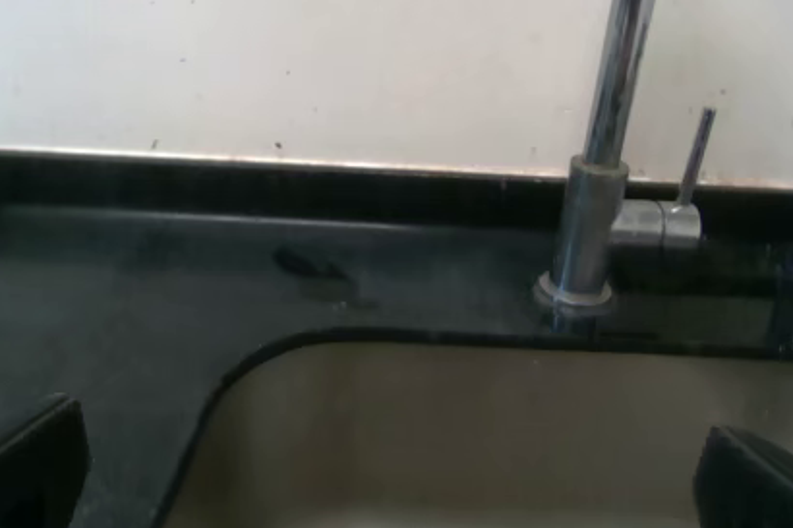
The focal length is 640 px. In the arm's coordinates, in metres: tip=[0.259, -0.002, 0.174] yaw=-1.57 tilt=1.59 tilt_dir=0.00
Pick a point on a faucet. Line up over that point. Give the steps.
Faucet: at (623, 62)
Spot straight below the gripper: below the picture
Error right in the picture ~ 0.131 m
Error up in the picture ~ 0.303 m
Picture right, in the arm's axes = (cos(yaw), sin(yaw)) = (cos(-1.57), sin(-1.57)) = (0.001, -1.000)
Picture up, in the arm's axes = (-sin(yaw), cos(yaw)) = (1.000, 0.001)
Move = error right * picture right + error up * picture up = 0.131 * (0.001, -1.000) + 0.303 * (1.000, 0.001) = (0.303, -0.131) m
New position = tip + move = (0.259, -0.002) + (0.303, -0.131) = (0.562, -0.133) m
Length of the move = sqrt(0.303**2 + (-0.131)**2) = 0.330 m
Lined up to begin with (within 0.02 m)? 0.330 >= 0.02, so no
